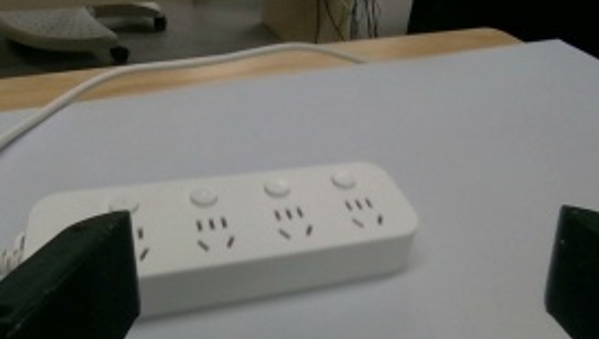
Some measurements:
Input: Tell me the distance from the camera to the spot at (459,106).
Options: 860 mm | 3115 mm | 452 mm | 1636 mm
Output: 452 mm
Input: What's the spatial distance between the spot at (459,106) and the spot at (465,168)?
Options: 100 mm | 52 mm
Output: 100 mm
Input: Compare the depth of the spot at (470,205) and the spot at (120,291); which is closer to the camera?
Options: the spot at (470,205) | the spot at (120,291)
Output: the spot at (120,291)
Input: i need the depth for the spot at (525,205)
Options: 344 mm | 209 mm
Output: 344 mm
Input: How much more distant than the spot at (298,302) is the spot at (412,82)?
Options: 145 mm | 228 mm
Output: 228 mm
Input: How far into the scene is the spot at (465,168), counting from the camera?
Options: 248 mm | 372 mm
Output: 372 mm
